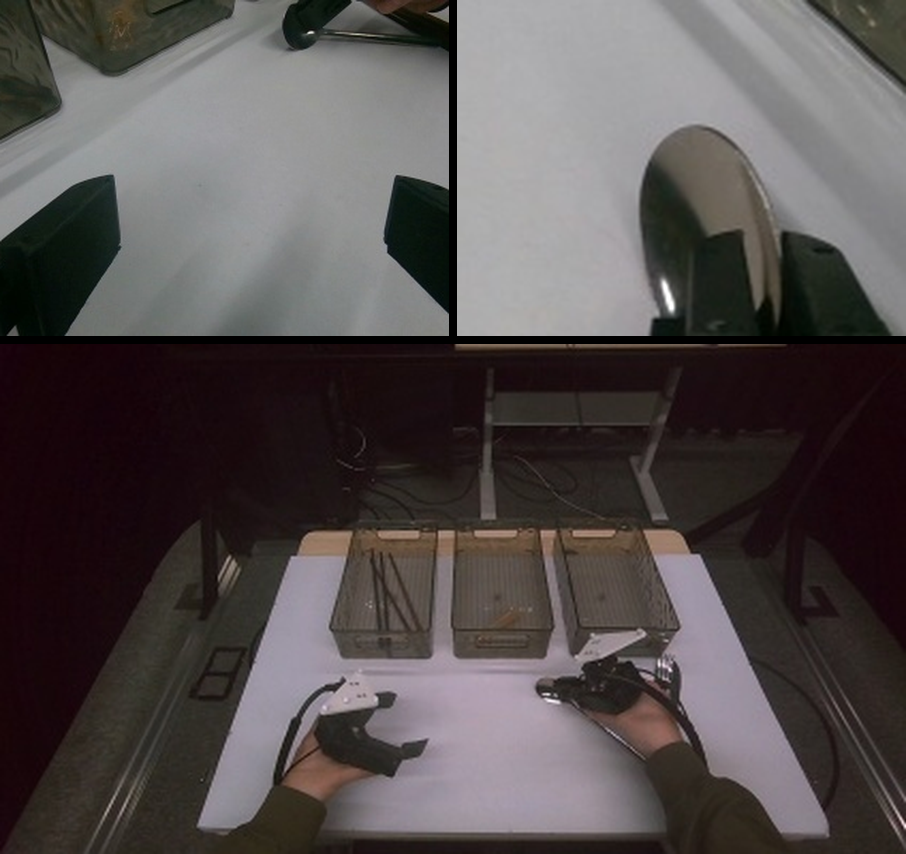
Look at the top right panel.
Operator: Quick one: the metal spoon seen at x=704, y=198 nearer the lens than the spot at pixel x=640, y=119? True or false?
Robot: true
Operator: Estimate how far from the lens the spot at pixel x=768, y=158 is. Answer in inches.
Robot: 5.4 in
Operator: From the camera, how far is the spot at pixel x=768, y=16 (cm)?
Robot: 15.9 cm
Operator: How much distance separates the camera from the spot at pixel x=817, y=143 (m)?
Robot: 0.139 m
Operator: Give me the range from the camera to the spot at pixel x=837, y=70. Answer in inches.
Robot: 5.9 in
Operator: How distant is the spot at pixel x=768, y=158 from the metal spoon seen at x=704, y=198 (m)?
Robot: 0.039 m
